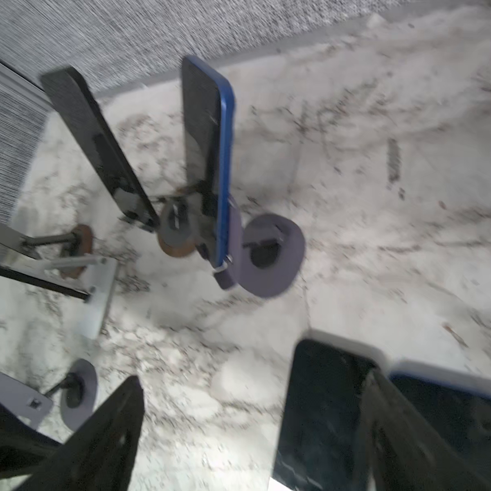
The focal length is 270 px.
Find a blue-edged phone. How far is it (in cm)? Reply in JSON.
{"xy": [209, 97], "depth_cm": 15.7}
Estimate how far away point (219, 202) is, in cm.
18.4
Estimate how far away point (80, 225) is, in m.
0.487
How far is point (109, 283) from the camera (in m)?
0.402
